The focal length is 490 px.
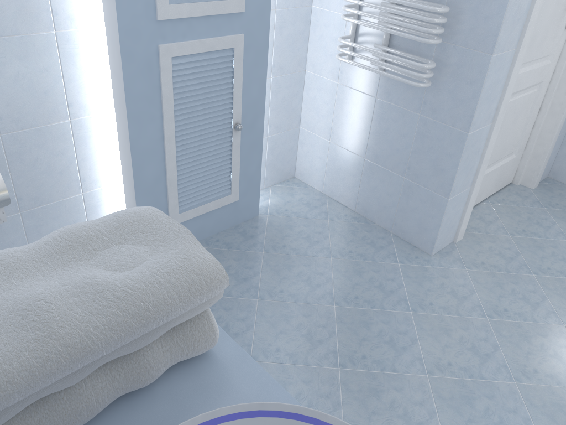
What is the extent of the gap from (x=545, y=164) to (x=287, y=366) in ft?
7.38

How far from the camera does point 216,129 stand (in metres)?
2.18

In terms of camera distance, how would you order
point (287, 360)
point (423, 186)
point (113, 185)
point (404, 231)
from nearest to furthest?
point (287, 360), point (113, 185), point (423, 186), point (404, 231)

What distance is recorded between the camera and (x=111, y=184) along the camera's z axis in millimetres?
2175

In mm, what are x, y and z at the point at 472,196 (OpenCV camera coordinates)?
(947, -79, 2445)

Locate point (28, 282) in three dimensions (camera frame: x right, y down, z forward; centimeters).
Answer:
(-30, 8, 57)

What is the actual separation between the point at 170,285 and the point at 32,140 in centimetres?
154

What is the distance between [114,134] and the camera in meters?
2.07

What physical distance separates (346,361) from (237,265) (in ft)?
2.30

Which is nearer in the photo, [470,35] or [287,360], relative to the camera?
[287,360]

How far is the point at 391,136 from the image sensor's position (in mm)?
2418

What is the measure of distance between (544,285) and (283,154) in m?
1.53

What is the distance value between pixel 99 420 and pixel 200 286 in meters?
0.20

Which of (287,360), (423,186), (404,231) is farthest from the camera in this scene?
(404,231)

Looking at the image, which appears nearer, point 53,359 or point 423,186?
point 53,359

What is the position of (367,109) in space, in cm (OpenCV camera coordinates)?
(42, -52, 247)

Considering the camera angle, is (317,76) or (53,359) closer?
(53,359)

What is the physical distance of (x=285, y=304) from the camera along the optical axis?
6.88 ft

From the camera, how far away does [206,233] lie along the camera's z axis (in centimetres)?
245

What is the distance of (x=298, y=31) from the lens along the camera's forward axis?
8.30 feet

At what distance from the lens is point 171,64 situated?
6.14 ft

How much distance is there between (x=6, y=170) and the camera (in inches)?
72.1

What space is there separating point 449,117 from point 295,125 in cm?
96
